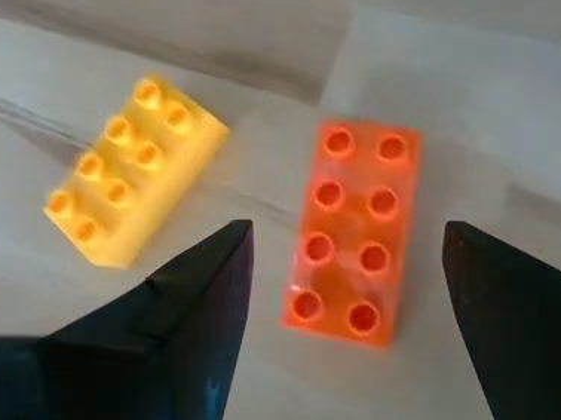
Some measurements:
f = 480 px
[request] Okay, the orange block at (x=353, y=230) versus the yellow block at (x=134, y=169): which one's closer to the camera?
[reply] the orange block
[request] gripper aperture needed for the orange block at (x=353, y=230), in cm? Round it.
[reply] 3 cm
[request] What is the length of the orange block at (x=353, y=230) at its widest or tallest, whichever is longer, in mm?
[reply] 63 mm
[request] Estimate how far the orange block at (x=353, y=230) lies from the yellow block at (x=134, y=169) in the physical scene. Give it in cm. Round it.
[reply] 8 cm
